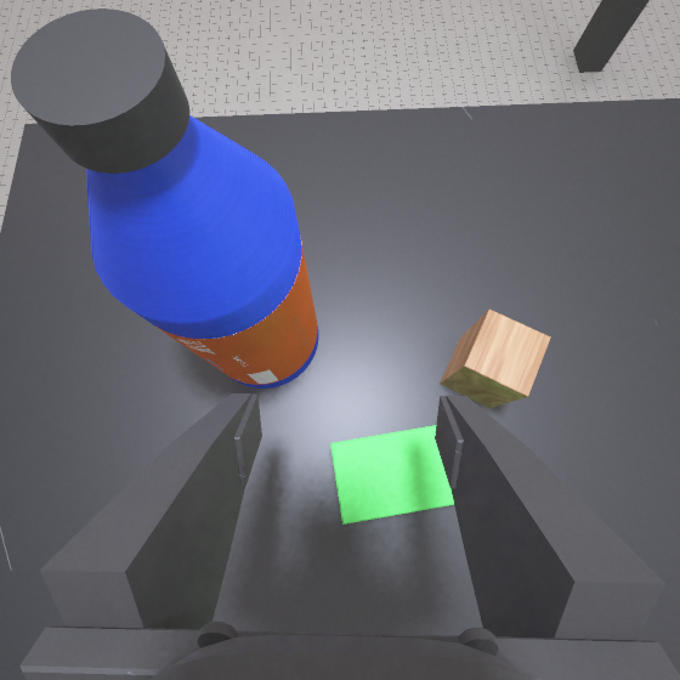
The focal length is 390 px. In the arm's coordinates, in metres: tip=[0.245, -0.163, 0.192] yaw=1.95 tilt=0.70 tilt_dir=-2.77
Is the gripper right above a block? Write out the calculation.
Block: at (390, 475)
Going straight down, the gripper lands at: (345, 433)
Error right in the image: about 0.023 m
Error up in the image: about -0.022 m
Image right, in the arm's axes = (cos(yaw), sin(yaw)) = (cos(1.95), sin(1.95)) = (-0.370, 0.929)
Image up, in the arm's axes = (-sin(yaw), cos(yaw)) = (-0.929, -0.370)
Move = error right * image right + error up * image up = 0.023 * (-0.370, 0.929) + (-0.022) * (-0.929, -0.370) = (0.012, 0.030) m
Target = tip + move = (0.245, -0.163) + (0.012, 0.030) = (0.257, -0.133) m
Length of the move = sqrt(0.012^2 + 0.030^2) = 0.032 m
Lined up (within 0.02 m)? 0.032 >= 0.02, so no
